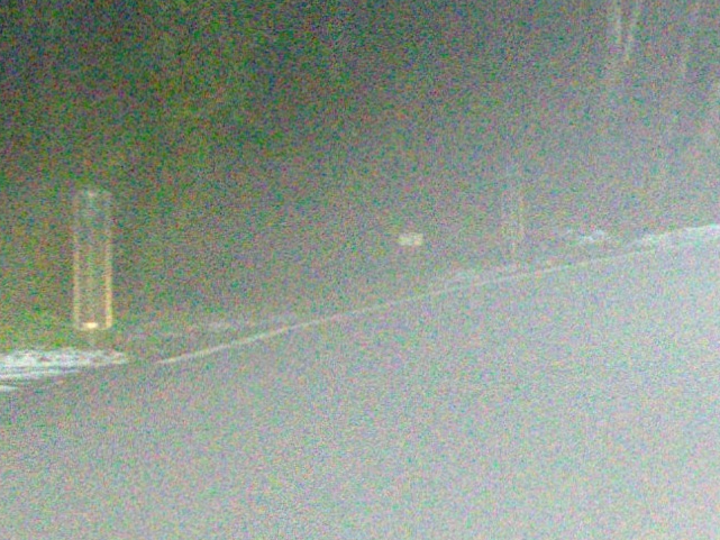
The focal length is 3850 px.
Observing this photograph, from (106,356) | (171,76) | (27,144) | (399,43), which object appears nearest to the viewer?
(106,356)

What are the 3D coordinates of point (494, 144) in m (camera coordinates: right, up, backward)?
(2.16, 2.01, -61.94)

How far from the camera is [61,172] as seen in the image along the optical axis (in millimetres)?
31733

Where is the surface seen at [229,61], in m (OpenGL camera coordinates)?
(-1.23, 1.96, -36.61)

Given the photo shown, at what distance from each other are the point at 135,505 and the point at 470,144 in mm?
45404

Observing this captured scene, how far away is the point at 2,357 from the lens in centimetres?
2709

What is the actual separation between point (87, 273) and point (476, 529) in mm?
17249

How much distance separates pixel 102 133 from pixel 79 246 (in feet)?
3.30

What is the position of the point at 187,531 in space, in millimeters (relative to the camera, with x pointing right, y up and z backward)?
(-672, -1015, -15137)

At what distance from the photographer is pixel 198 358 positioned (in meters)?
27.9

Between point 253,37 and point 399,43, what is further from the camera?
point 399,43

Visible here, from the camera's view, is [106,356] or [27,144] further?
[27,144]

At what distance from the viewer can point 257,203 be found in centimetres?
4388

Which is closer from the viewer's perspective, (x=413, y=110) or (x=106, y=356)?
(x=106, y=356)

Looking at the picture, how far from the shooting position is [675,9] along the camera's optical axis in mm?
75494

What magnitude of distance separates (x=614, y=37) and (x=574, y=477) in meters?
58.3

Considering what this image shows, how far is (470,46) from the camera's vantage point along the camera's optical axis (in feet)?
202

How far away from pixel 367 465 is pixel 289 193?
26366mm

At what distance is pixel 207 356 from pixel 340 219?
72.6 feet

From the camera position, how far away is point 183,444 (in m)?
20.1

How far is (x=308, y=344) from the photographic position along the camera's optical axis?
29.5 metres

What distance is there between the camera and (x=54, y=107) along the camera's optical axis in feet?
104

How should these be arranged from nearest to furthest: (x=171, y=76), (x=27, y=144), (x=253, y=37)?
(x=27, y=144)
(x=171, y=76)
(x=253, y=37)
